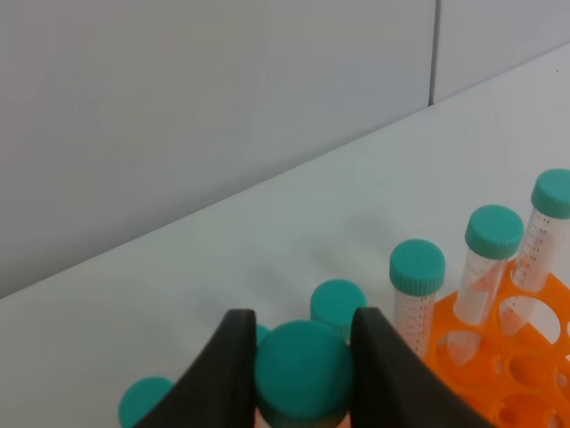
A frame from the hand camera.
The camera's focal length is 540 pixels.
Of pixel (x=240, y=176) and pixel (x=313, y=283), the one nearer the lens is pixel (x=313, y=283).
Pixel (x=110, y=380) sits thirty-two centimetres from the camera.
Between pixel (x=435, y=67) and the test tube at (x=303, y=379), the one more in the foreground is the test tube at (x=303, y=379).
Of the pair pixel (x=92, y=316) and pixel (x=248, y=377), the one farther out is pixel (x=92, y=316).
